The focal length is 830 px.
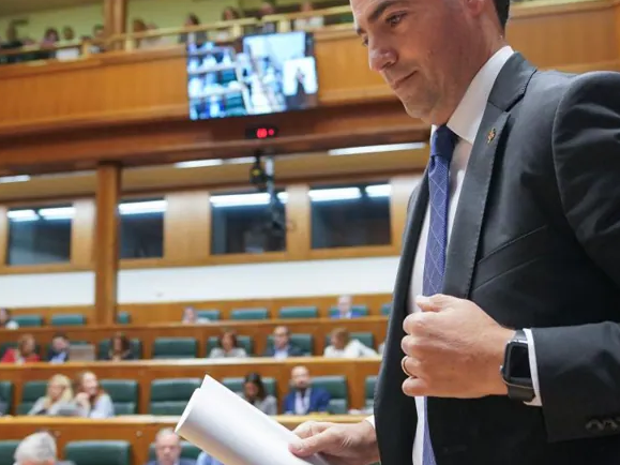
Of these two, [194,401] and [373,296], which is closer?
[194,401]

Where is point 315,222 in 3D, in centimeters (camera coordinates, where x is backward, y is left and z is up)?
(-1030, -6, 13)

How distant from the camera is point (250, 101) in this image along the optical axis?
8.16m

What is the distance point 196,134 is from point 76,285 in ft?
10.5

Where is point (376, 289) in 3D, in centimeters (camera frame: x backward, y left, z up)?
(-993, -78, -67)

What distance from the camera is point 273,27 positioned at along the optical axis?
821 centimetres

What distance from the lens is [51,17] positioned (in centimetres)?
1164

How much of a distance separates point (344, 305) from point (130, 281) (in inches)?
130

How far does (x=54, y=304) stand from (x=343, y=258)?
379 centimetres

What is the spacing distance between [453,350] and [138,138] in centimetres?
837

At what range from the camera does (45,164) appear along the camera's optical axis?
9090 millimetres

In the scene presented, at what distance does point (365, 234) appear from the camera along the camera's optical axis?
33.3 ft

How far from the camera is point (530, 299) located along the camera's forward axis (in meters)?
0.72

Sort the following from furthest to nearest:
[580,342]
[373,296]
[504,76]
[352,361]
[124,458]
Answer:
1. [373,296]
2. [352,361]
3. [124,458]
4. [504,76]
5. [580,342]

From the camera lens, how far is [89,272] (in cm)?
1067

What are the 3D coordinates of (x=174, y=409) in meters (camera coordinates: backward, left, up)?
(-5.85, 0.95, -1.23)

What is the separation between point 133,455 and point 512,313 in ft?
14.5

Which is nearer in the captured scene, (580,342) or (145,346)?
(580,342)

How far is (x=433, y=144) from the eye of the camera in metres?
0.92

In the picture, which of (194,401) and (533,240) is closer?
(533,240)

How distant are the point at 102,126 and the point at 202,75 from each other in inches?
52.5

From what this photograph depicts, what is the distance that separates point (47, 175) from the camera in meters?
9.79

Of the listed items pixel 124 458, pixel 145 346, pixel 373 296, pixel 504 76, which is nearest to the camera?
pixel 504 76
